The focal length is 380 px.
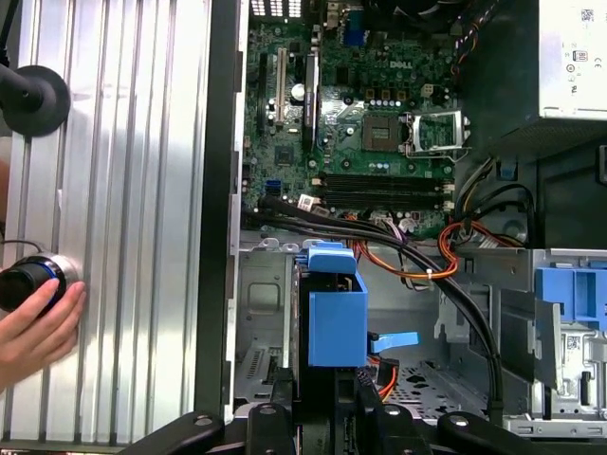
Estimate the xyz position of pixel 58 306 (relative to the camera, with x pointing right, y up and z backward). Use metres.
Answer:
(-0.261, -0.080, -0.394)

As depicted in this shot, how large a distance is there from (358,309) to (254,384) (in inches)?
8.71

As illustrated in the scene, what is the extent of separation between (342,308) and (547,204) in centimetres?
40.7

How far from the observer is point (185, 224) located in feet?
1.42

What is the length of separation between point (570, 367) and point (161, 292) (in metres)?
0.40

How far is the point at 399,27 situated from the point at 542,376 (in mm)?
345

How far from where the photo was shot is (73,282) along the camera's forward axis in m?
0.42

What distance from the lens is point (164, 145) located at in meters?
0.44

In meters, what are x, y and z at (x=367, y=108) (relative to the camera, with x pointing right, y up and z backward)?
(0.074, 0.142, -0.431)

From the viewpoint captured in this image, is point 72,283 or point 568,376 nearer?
point 568,376

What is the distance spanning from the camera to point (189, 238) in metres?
0.43

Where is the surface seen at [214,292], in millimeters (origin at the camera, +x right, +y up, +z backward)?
(-62, -43, -264)

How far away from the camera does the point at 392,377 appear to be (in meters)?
0.28

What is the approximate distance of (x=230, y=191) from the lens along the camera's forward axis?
0.27 metres

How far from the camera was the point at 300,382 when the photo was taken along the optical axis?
0.422 ft

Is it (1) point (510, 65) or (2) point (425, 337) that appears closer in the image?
(1) point (510, 65)

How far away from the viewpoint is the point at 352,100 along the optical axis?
1.414ft

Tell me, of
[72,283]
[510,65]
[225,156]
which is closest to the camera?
[225,156]

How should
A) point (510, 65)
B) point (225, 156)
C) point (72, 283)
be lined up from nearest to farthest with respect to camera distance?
point (225, 156) < point (510, 65) < point (72, 283)

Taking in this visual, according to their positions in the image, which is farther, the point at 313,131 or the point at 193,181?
the point at 193,181

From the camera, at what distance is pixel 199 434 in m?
0.10

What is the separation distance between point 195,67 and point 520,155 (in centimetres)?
38.6

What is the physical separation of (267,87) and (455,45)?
0.23m
